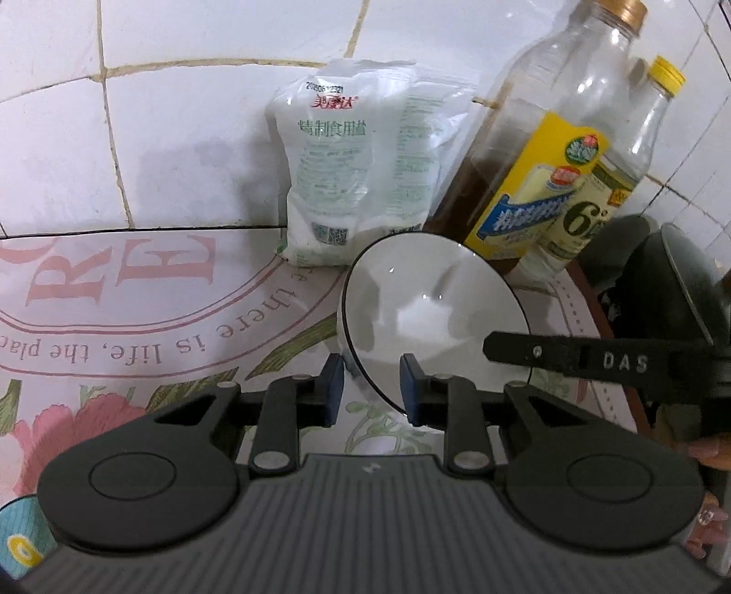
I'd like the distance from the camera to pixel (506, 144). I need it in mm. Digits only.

202

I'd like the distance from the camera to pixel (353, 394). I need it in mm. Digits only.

198

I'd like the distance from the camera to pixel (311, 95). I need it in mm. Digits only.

152

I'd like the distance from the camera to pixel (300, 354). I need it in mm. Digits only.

204

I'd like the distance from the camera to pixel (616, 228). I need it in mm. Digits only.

389

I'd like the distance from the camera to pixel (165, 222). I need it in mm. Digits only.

229

